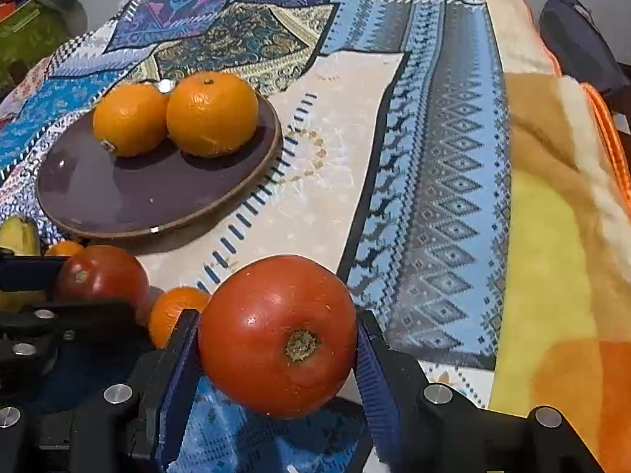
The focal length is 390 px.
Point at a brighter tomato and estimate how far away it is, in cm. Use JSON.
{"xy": [277, 335], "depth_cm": 9.2}
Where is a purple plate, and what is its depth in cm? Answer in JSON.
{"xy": [136, 195], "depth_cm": 26.1}
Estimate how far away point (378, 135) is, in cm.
23.9
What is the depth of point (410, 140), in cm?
22.2
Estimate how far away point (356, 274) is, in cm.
19.4
